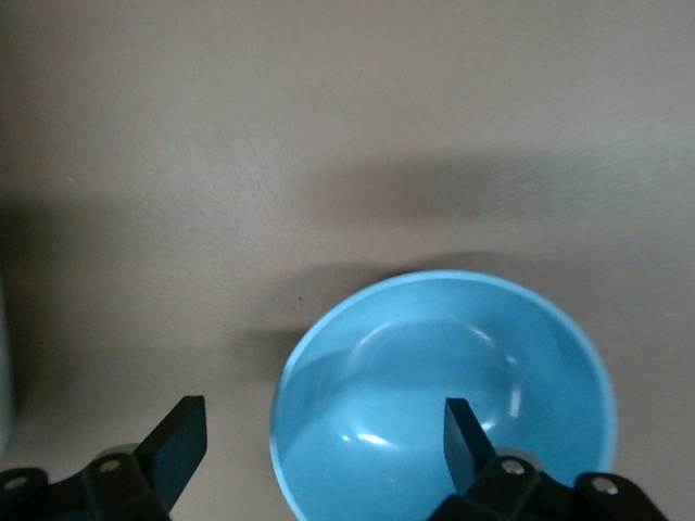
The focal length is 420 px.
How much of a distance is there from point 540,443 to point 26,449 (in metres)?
0.253

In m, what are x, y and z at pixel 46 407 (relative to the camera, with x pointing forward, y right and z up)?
(0.210, -0.153, -0.072)

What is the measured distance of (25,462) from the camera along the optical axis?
21.4cm

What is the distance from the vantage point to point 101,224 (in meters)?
0.195

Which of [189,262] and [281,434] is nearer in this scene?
[281,434]

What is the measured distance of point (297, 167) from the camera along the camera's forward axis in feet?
0.629

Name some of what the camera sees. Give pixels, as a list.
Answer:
- blue bowl (443,396)

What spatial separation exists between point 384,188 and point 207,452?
0.524ft

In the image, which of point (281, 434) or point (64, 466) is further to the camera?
point (64, 466)

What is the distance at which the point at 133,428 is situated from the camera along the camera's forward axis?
0.694 ft

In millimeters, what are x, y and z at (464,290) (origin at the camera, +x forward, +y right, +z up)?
(183, 49, -11)

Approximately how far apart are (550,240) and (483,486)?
5.29 inches

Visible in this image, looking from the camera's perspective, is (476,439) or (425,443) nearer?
(476,439)

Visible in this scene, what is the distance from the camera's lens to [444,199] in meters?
0.194

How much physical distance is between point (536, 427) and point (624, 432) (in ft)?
0.196

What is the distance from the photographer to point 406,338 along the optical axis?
19.9 cm

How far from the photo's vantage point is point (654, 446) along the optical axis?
0.703 ft

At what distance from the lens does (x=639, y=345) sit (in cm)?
20.6
